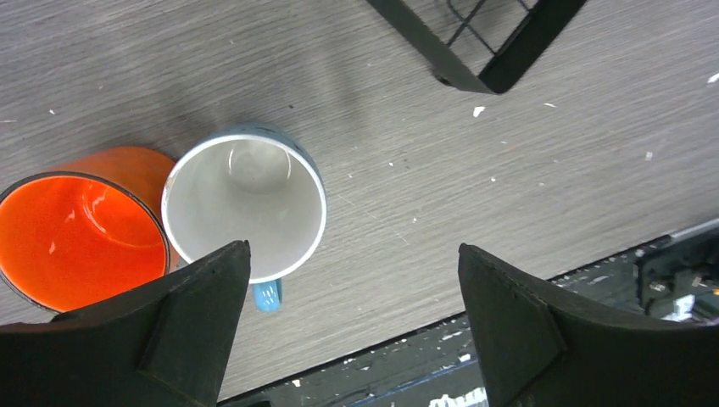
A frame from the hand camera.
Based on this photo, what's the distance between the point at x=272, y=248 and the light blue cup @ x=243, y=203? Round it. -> About 8 centimeters
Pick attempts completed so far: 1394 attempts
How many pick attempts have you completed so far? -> I have completed 1394 pick attempts so far.
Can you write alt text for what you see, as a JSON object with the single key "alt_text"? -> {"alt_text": "Overhead view of an orange cup and a blue cup with a white inside on a grey wood-grain surface, with dark gripper fingers in the foreground."}
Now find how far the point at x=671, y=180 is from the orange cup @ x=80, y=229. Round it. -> About 52 centimeters
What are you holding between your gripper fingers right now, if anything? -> Nothing is held between my gripper fingers, which are open.
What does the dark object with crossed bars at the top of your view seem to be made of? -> It seems to be made of black metal.
